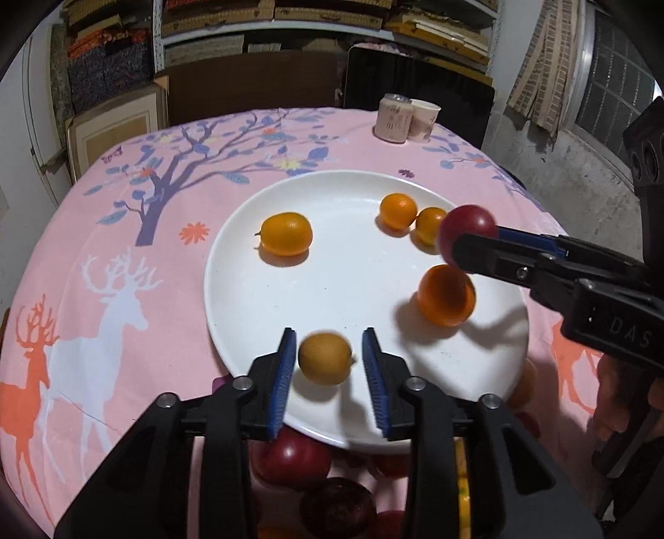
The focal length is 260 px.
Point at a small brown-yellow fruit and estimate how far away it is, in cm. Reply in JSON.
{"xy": [326, 354], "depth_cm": 10.5}
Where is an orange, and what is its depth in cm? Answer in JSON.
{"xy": [446, 292], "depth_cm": 15.6}
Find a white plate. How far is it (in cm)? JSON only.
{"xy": [358, 277], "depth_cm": 20.3}
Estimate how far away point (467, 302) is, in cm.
15.6
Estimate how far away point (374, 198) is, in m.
0.262
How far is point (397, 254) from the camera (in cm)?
22.4
